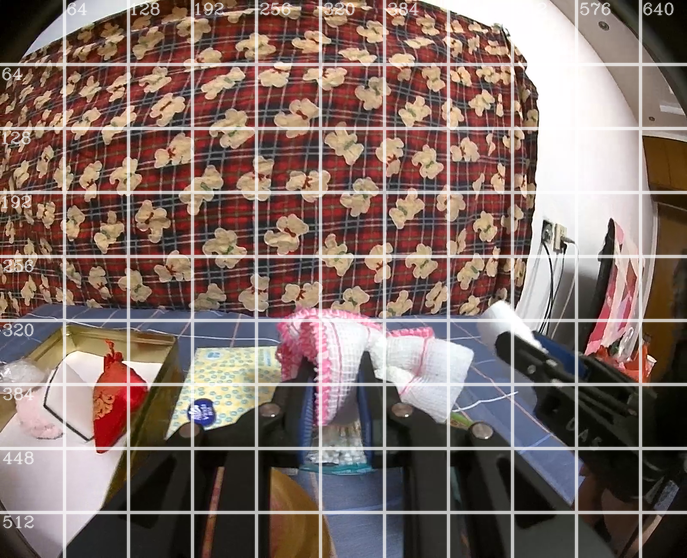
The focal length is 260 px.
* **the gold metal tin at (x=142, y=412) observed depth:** 5.5 in
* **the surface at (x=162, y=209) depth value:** 14.0 in
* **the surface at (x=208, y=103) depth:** 12.5 in
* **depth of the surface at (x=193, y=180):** 14.0 in
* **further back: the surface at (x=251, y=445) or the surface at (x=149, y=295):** the surface at (x=149, y=295)
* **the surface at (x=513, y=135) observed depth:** 18.6 in
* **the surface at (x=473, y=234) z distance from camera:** 21.3 in
